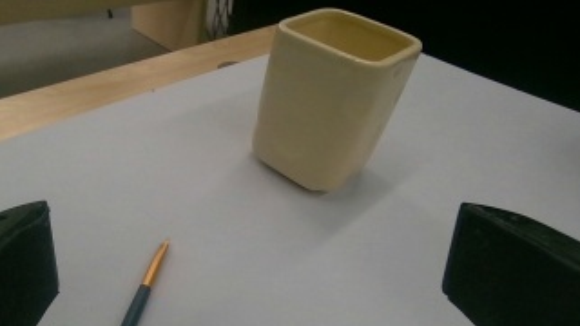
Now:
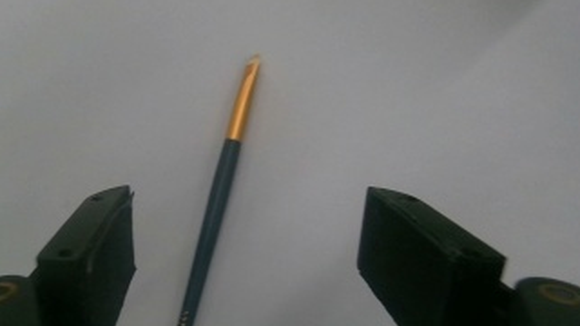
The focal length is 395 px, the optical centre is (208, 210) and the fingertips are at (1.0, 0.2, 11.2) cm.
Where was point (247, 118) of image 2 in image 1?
[157, 274]
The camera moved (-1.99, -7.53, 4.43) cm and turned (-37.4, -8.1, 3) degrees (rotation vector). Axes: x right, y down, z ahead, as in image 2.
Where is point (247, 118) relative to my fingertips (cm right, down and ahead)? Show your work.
In image 1: (157, 274)
Lens distortion: small
Without the rotation = (157, 274) rotated by (37.4, 8.1, -3) degrees = (209, 0)
Shift in y = 0 - 118 = -118 px
Pixels from centre = 0 - 210 = -210 px
Depth = (focal length · move down - pixels from centre · move ahead) / shift = (395 · (-7.53) - (-210) · 4.43) / (-118) = (-2974.35 - (-930.3)) / (-118) = -2044.05 / (-118) = 17.3 cm
Right of the camera = (x - centre x) · depth / focal length = (247 - 208) · 17.3 / 395 = 1.7 cm
Down from the camera = (y - centre y) · depth / focal length = (118 - 210) · 17.3 / 395 = -4.0 cm
From the fingertips = (right, down, depth) - fingertips = (1.7, -4.0, 17.3) - (1.0, 0.2, 11.2) = (0.7, -4.2, 6.1) cm
Is that point where the fingertips would close? no
